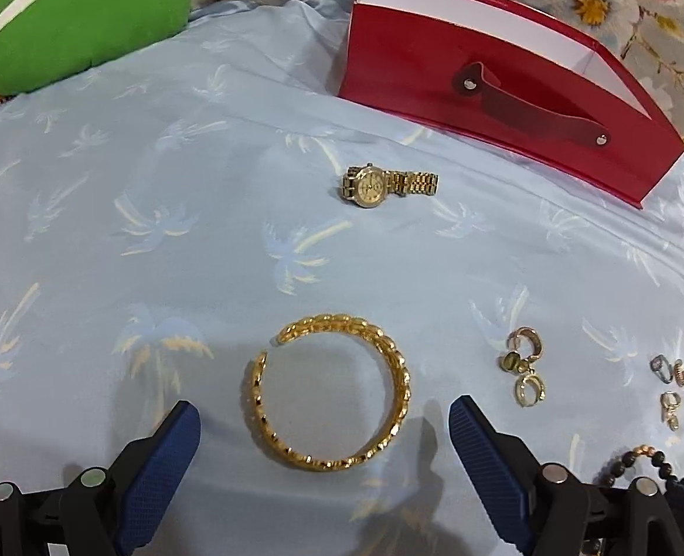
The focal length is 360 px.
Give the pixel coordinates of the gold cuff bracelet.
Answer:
(327, 398)

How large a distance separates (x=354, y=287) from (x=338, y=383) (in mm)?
45

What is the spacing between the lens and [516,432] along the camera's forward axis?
0.413ft

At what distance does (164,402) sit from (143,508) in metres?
0.055

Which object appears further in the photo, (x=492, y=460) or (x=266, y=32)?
(x=266, y=32)

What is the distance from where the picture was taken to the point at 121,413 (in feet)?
0.351

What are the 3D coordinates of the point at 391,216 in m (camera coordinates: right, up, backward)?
(0.026, 0.033, -0.191)

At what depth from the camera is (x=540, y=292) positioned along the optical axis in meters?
0.176

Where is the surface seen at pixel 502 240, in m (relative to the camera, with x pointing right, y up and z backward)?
(0.093, 0.023, -0.196)

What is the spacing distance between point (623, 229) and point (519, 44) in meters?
0.309

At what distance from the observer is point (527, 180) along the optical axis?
0.777 ft

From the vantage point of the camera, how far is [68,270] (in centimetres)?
13.9

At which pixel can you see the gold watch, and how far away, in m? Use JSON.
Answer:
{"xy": [382, 186], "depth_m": 0.195}

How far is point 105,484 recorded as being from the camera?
0.193 ft

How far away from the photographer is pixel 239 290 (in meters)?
0.148

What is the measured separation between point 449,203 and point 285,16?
35.1 centimetres

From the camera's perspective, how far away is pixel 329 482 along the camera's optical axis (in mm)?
106

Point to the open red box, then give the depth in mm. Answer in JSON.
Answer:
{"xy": [497, 98], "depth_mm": 214}

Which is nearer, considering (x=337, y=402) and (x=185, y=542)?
(x=185, y=542)

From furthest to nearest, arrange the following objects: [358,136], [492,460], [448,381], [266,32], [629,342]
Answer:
[266,32]
[358,136]
[629,342]
[448,381]
[492,460]
